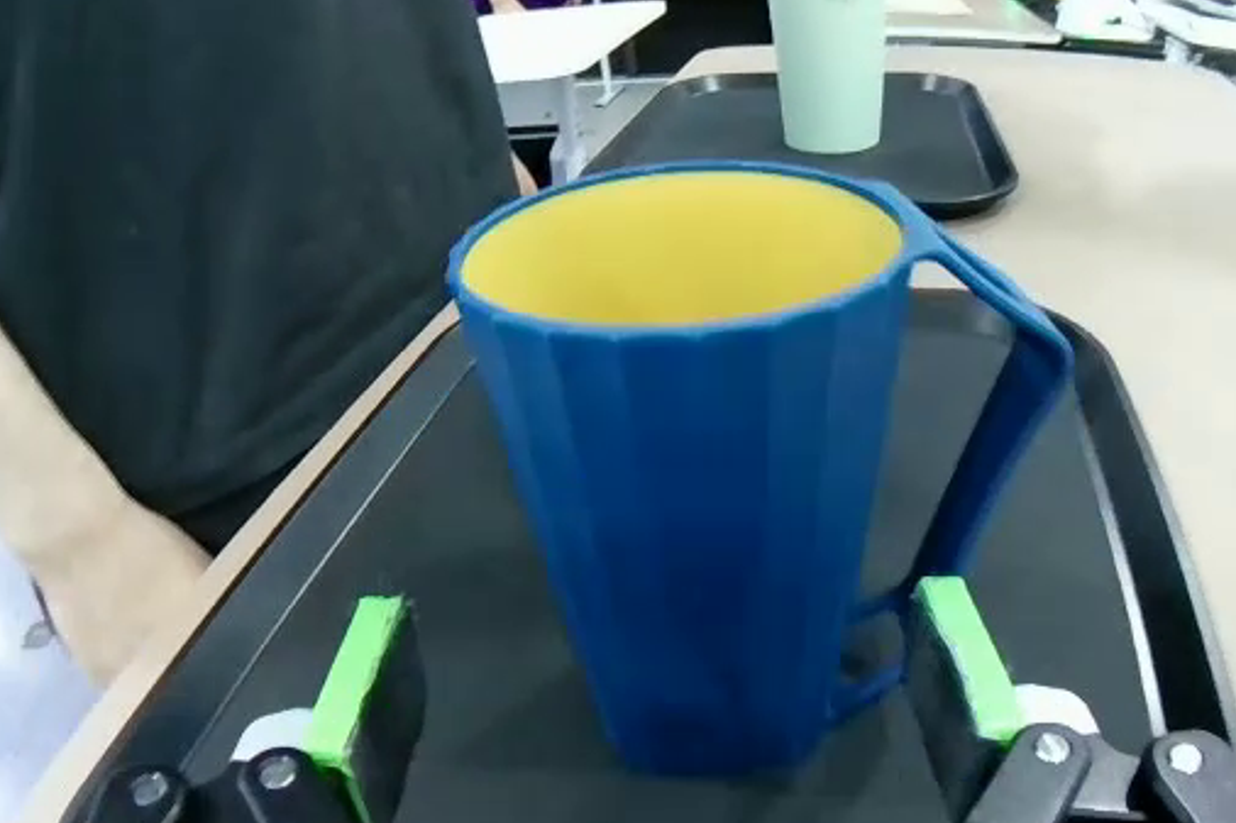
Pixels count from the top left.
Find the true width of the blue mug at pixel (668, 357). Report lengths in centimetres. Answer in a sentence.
To fit around the blue mug at pixel (668, 357), the fingers should spread 9.8 cm.
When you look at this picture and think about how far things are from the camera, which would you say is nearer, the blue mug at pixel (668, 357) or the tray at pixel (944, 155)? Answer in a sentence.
In this photo, of the blue mug at pixel (668, 357) and the tray at pixel (944, 155), the one closer to the camera is the blue mug.
